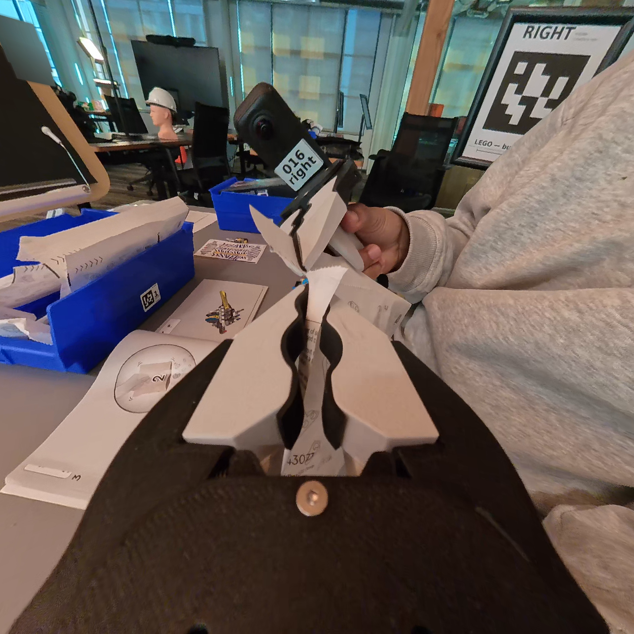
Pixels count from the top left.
Could you check which is nearer to the camera, pixel (129, 260) or pixel (535, 334)?
pixel (535, 334)
Could you check which is nearer to the camera, pixel (550, 335) or pixel (466, 630)?
pixel (466, 630)
Could you check which is nearer to the camera, pixel (512, 521) or pixel (455, 343)?
pixel (512, 521)
Can you tell how far pixel (351, 269) is from the camera in m?
about 0.192 m
What's the 3D distance pixel (466, 630) to pixel (351, 269) in m?
about 0.174 m
